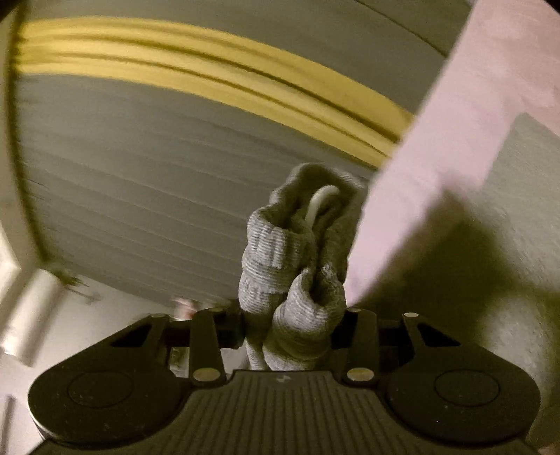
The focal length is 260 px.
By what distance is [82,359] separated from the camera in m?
0.049

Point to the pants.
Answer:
(277,274)

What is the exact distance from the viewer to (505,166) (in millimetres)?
172

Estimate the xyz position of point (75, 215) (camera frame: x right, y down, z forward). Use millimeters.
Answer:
(-1577, -175, 1469)

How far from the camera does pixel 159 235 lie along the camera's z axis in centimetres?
155.0

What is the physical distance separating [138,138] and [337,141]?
0.983 meters

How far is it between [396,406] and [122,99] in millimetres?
1426

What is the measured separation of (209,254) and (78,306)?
1.602 m

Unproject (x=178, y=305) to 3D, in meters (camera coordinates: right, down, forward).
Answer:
(-0.959, 0.590, 2.119)

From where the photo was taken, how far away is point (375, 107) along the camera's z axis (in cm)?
95.4

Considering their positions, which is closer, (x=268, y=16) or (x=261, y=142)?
(x=268, y=16)

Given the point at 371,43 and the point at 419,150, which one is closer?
the point at 419,150

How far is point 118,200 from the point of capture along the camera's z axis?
1.372 metres

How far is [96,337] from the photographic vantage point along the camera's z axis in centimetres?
175.4

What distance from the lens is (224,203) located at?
135.7cm

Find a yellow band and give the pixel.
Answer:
(210,66)

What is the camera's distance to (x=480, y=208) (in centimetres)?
20.3

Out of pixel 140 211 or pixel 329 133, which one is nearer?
pixel 329 133

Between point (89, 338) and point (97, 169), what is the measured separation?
1546 mm
